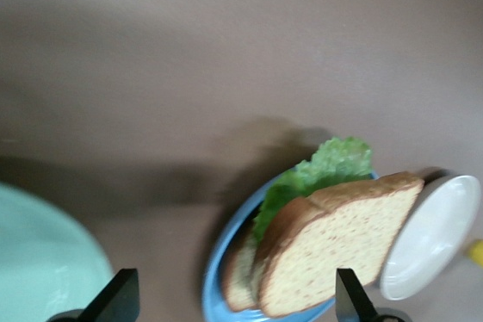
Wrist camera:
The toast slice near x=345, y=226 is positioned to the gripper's right.
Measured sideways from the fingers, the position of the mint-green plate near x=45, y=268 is 0.12 m left.
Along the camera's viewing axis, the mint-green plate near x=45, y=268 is 0.19 m out.
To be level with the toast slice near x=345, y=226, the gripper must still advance 0.06 m.
